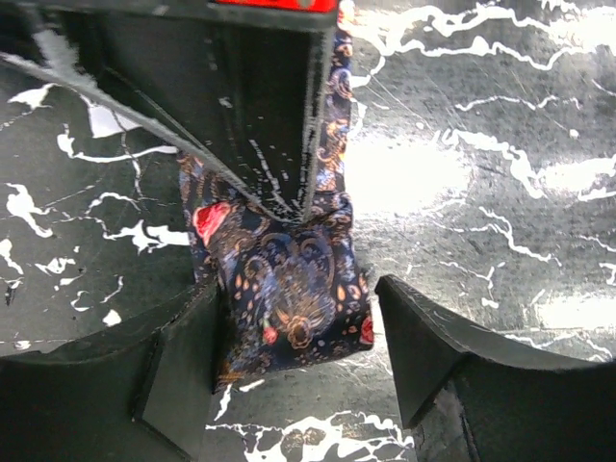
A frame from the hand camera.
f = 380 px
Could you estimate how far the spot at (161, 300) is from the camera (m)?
0.15
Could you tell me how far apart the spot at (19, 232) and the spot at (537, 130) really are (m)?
0.22
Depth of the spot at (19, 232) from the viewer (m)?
0.15
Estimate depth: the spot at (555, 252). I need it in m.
0.18
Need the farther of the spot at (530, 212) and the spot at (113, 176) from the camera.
spot at (530, 212)
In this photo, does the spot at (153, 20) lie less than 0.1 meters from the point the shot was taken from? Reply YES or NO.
YES
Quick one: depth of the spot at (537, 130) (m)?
0.17
